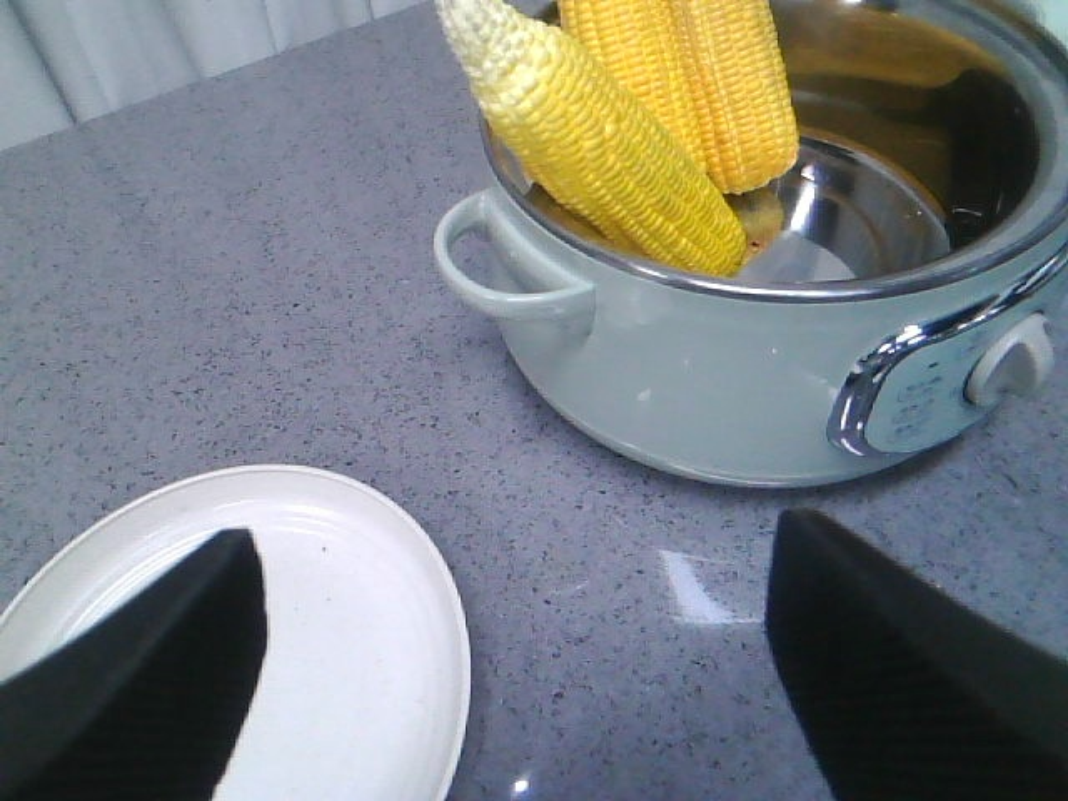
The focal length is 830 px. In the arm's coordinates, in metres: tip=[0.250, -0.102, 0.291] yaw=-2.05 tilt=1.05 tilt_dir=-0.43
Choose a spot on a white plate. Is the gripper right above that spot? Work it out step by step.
White plate: at (357, 713)
Spot straight below the gripper: below the picture
Offset right in the picture ~ -0.075 m
Offset up in the picture ~ 0.043 m
Picture right, in the arm's axes = (cos(yaw), sin(yaw)) = (cos(-2.05), sin(-2.05)) = (-0.461, -0.887)
Picture up, in the arm's axes = (-sin(yaw), cos(yaw)) = (0.887, -0.461)
Move = offset right * picture right + offset up * picture up = -0.075 * (-0.461, -0.887) + 0.043 * (0.887, -0.461) = (0.073, 0.047) m
Target = tip + move = (0.250, -0.102) + (0.073, 0.047) = (0.323, -0.055) m
Length of the move = sqrt(0.073**2 + 0.047**2) = 0.087 m
Lined up (within 0.02 m)? 0.087 >= 0.02, so no
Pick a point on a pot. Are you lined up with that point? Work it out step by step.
Pot: at (788, 374)
Spot straight below the gripper: below the picture
Offset right in the picture ~ 0.087 m
Offset up in the picture ~ 0.125 m
Picture right, in the arm's axes = (cos(yaw), sin(yaw)) = (cos(-2.05), sin(-2.05)) = (-0.461, -0.887)
Picture up, in the arm's axes = (-sin(yaw), cos(yaw)) = (0.887, -0.461)
Move = offset right * picture right + offset up * picture up = 0.087 * (-0.461, -0.887) + 0.125 * (0.887, -0.461) = (0.071, -0.135) m
Target = tip + move = (0.250, -0.102) + (0.071, -0.135) = (0.321, -0.237) m
Length of the move = sqrt(0.071**2 + (-0.135)**2) = 0.153 m
Lined up (within 0.02 m)? 0.153 >= 0.02, so no
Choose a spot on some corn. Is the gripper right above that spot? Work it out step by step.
Corn: at (584, 137)
Spot straight below the gripper: below the picture
Offset right in the picture ~ 0.020 m
Offset up in the picture ~ 0.189 m
Picture right, in the arm's axes = (cos(yaw), sin(yaw)) = (cos(-2.05), sin(-2.05)) = (-0.461, -0.887)
Picture up, in the arm's axes = (-sin(yaw), cos(yaw)) = (0.887, -0.461)
Move = offset right * picture right + offset up * picture up = 0.020 * (-0.461, -0.887) + 0.189 * (0.887, -0.461) = (0.158, -0.105) m
Target = tip + move = (0.250, -0.102) + (0.158, -0.105) = (0.408, -0.207) m
Length of the move = sqrt(0.158**2 + (-0.105)**2) = 0.190 m
Lined up (within 0.02 m)? 0.190 >= 0.02, so no
